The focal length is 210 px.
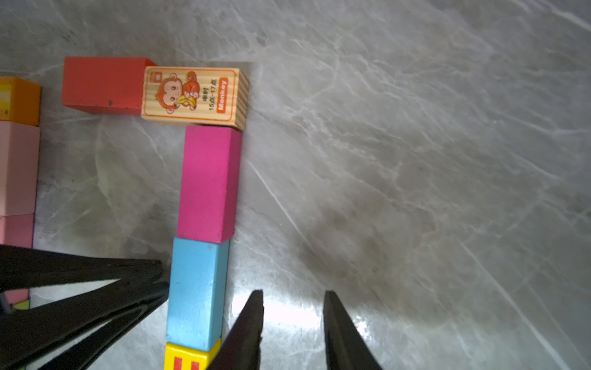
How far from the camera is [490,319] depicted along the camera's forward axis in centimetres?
10.7

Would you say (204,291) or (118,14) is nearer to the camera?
(204,291)

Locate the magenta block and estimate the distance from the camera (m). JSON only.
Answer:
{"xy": [209, 182], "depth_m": 0.117}

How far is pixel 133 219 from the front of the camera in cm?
14.1

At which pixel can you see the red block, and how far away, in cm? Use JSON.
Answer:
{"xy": [102, 85], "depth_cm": 12.9}

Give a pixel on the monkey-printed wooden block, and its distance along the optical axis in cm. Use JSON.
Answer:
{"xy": [191, 96], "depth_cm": 11.9}

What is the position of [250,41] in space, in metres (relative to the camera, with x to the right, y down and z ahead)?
(-0.027, -0.083, 0.129)

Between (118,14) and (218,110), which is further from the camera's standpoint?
(118,14)

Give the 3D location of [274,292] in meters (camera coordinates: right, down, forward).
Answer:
(-0.012, 0.061, 0.126)

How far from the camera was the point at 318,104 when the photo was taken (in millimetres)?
122

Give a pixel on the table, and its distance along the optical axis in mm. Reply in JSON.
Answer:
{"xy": [416, 160], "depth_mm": 113}

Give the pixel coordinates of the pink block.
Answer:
(18, 166)

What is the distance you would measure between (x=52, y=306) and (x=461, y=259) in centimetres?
18.7

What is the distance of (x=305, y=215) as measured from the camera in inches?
4.83

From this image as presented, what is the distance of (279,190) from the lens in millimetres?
125

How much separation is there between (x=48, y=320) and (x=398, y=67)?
190mm

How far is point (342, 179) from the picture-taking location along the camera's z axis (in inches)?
4.70

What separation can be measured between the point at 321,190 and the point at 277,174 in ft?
0.090

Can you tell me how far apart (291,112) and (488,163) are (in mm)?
108

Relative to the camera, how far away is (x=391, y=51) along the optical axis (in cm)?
11.5

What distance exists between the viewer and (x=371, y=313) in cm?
11.7
